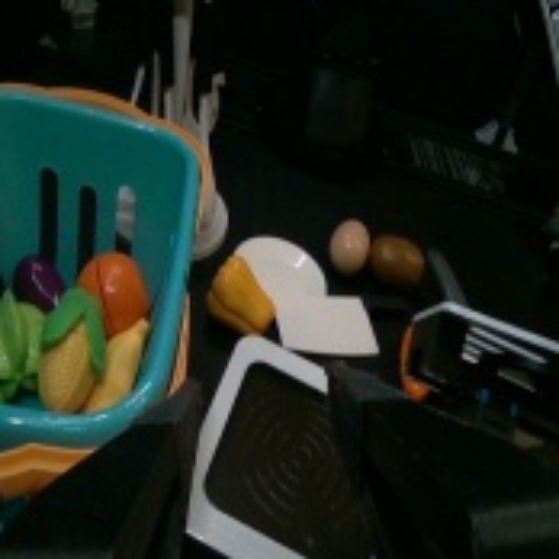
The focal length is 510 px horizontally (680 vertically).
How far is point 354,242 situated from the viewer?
530mm

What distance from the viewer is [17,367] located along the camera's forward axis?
0.317 m

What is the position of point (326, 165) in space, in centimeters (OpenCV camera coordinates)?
(6.0, -11.2, 67.5)

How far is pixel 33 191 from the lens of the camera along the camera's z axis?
39.1 centimetres

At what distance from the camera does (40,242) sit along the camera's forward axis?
1.321 ft

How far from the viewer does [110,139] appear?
1.253 feet

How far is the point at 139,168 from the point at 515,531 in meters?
0.358

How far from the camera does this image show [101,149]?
15.13 inches

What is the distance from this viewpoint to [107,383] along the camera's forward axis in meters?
0.321

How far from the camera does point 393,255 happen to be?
0.533m

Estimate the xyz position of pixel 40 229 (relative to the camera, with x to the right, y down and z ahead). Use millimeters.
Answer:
(-194, -30, 400)

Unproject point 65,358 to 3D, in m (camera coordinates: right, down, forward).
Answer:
(-0.133, 0.037, 0.305)

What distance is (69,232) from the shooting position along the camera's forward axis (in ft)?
1.327
